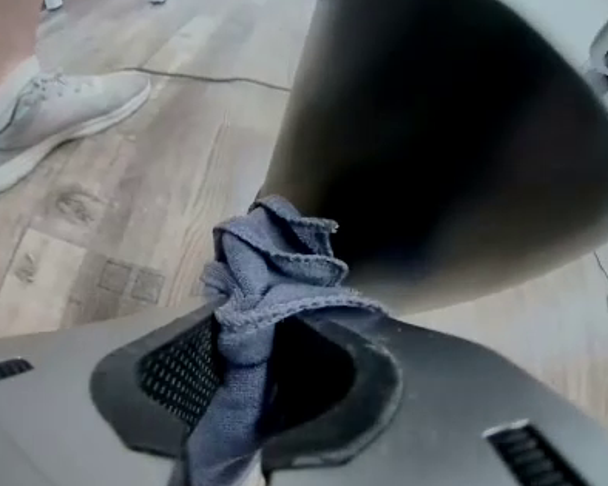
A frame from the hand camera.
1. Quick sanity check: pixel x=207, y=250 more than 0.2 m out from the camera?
Yes
